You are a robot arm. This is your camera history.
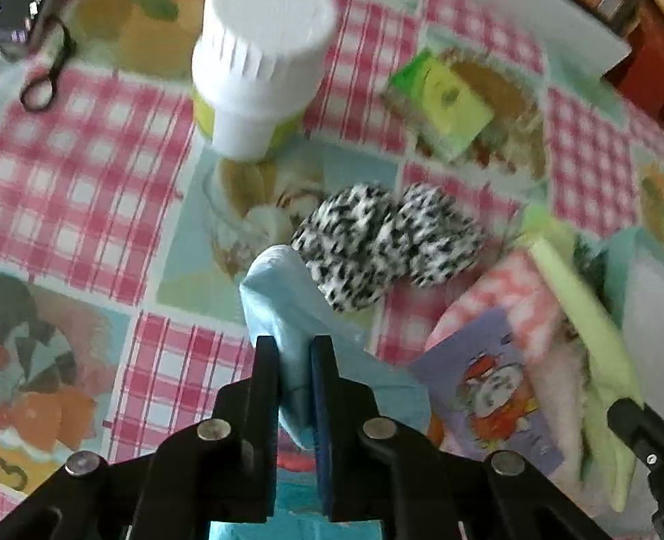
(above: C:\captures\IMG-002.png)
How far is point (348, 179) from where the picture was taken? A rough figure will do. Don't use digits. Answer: Two hundred thirty-six millimetres
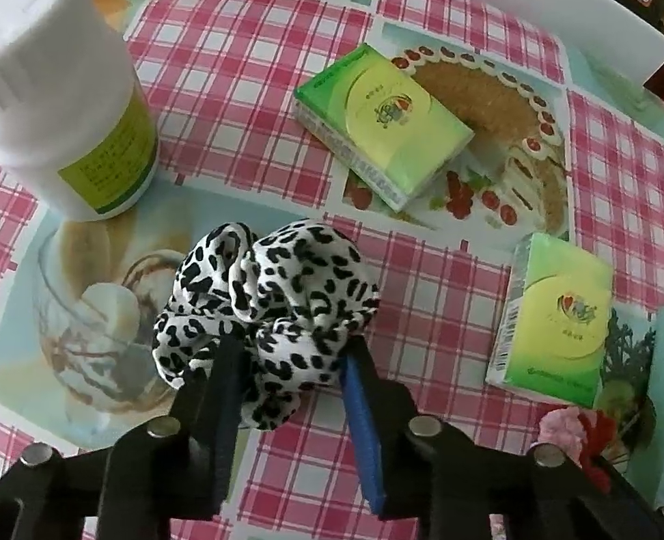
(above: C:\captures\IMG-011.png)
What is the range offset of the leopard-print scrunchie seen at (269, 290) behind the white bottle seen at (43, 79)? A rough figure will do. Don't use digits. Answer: Forty-seven millimetres
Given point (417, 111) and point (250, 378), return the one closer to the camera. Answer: Point (250, 378)
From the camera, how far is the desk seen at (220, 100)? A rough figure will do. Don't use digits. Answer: One hundred seventy-four millimetres
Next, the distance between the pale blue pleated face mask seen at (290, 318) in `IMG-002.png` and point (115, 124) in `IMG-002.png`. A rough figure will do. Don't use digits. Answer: One hundred sixty millimetres
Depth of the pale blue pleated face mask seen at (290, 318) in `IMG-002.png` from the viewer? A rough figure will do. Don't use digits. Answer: One hundred thirty millimetres
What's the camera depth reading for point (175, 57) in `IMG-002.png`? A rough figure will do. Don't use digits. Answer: Two hundred sixteen millimetres
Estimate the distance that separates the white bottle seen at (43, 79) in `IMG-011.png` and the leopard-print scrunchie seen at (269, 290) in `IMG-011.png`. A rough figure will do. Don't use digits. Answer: Eighty-five millimetres
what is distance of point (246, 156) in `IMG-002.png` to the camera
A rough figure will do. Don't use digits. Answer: Two hundred six millimetres
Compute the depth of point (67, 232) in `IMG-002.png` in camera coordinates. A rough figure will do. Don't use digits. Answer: One hundred eighty-three millimetres
